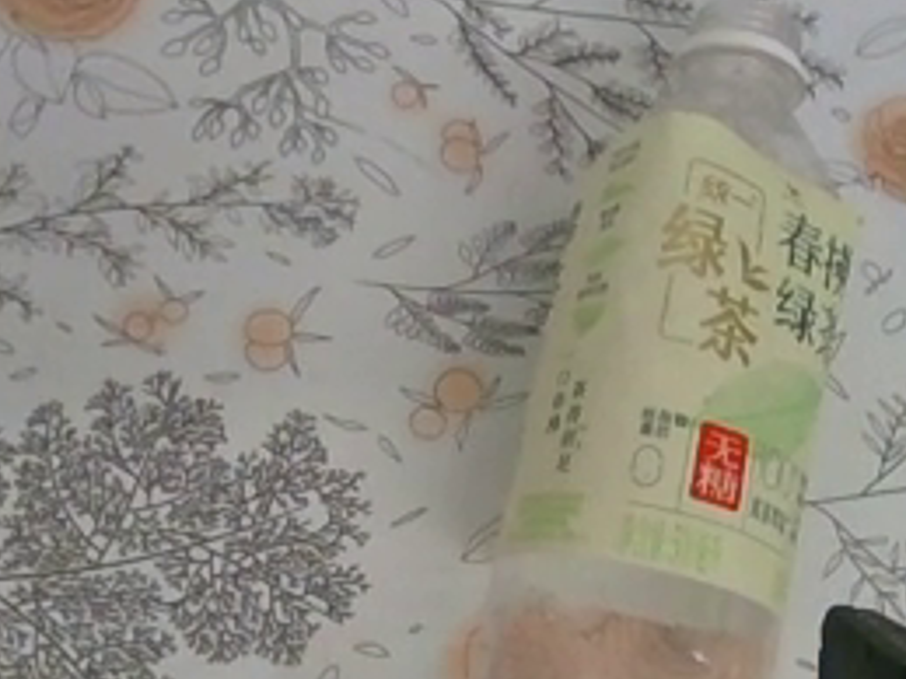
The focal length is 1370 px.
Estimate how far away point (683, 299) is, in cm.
28.1
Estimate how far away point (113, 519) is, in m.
0.32
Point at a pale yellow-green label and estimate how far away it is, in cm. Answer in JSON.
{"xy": [708, 264], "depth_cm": 28.4}
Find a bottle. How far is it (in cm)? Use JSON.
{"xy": [627, 631], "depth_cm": 26.8}
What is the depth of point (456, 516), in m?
0.33
